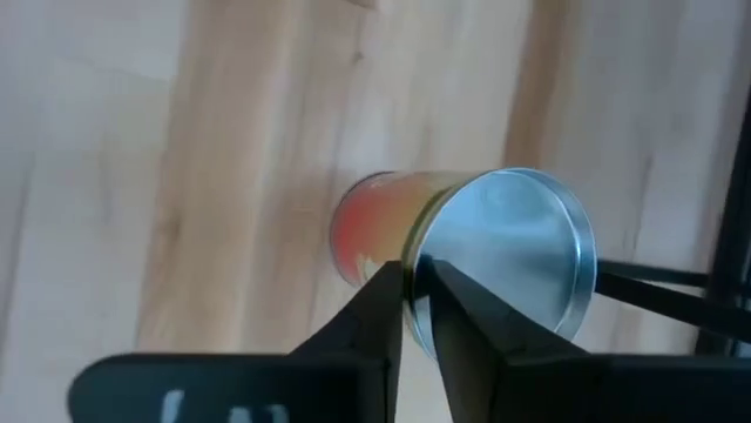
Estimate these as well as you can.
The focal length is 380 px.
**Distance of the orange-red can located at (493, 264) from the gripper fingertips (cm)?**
2.9 cm

